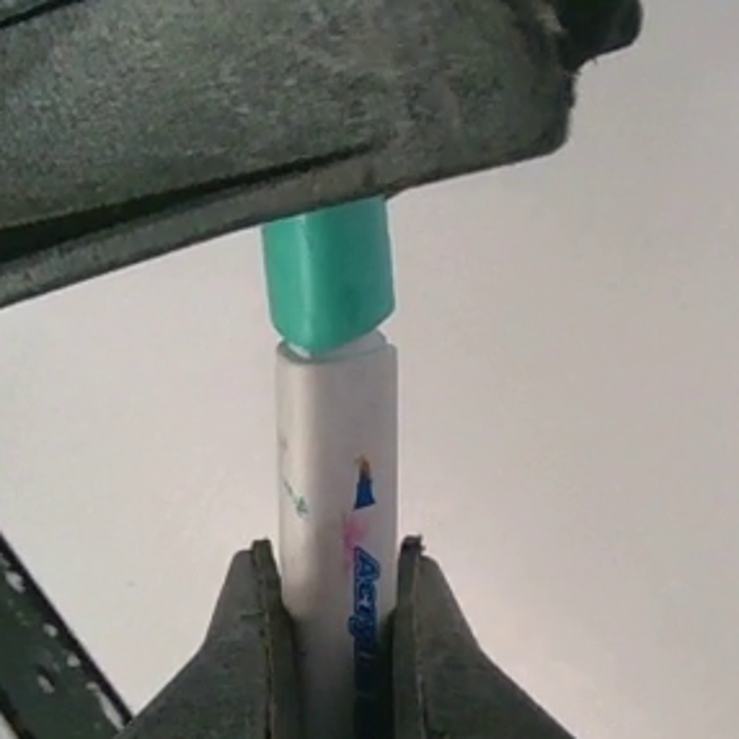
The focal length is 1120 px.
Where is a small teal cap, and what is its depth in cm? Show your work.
Location: (329, 254)
Opposite edges: (266, 287), (391, 268)
Apparent size = √((391 − 266)² + (287 − 268)²) = 126 px
Actual size ≈ 1.2 cm
Depth = focal length × actual size ÷ apparent size = 1120 × 1.2 ÷ 126 = 10.7 cm
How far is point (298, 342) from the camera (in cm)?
10.6
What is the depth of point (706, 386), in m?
0.315
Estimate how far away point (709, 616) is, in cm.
30.9
